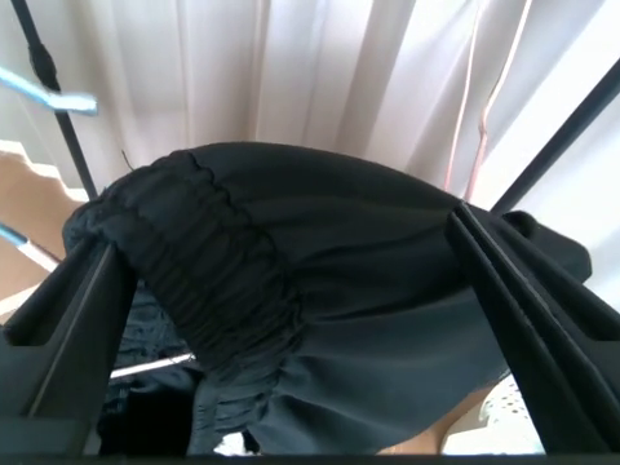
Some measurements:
point x=461, y=444 or point x=556, y=67 nearer camera:
point x=556, y=67
point x=5, y=175 or point x=466, y=66 nearer camera:
point x=466, y=66
point x=340, y=132 or point x=457, y=105 nearer camera:
point x=457, y=105
